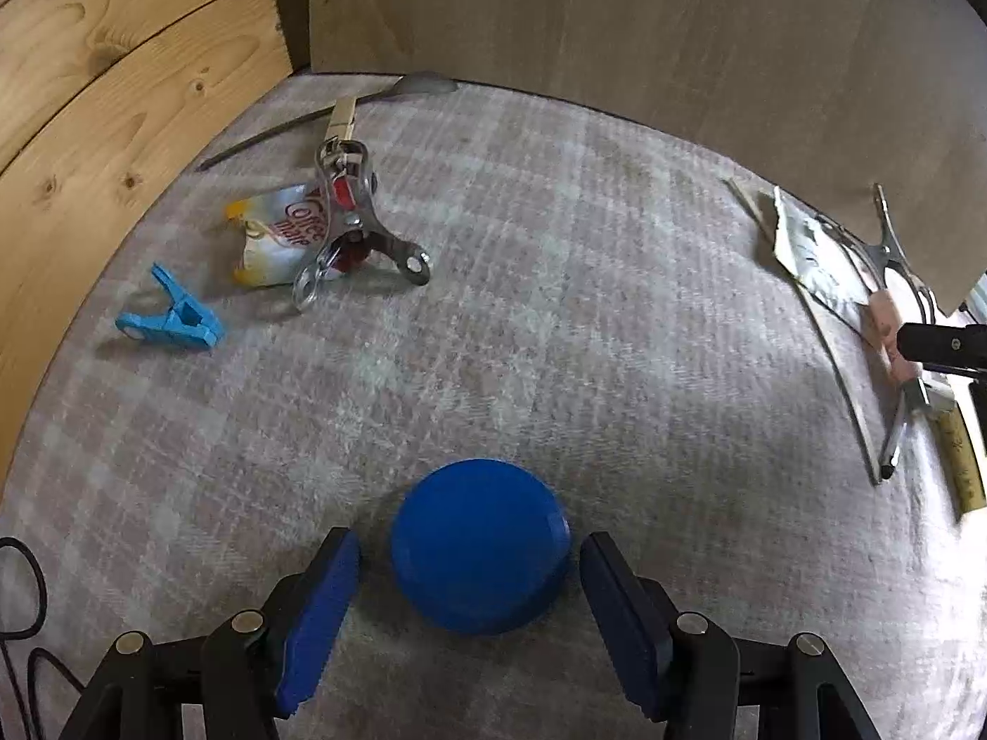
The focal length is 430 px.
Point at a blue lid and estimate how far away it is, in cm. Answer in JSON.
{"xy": [481, 536], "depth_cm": 11.2}
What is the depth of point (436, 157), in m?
0.187
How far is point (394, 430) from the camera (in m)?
0.138
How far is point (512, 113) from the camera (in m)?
0.205
